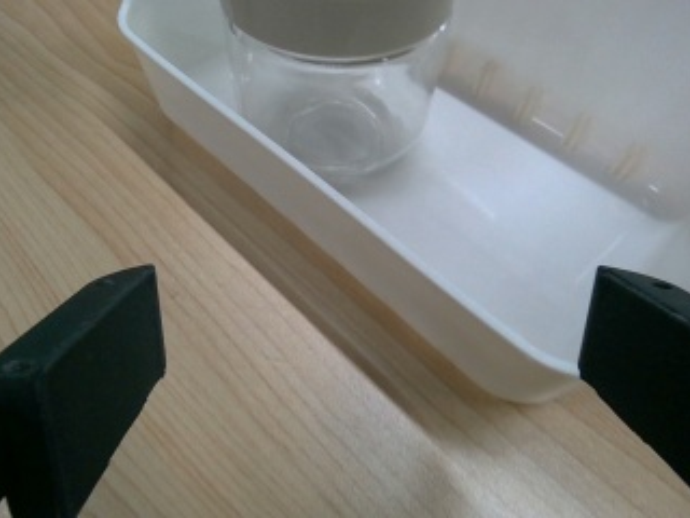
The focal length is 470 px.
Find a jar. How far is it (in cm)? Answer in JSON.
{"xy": [337, 106], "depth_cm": 15.8}
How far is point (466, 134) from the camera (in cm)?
22.4
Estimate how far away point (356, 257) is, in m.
0.159
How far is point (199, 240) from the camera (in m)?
0.192
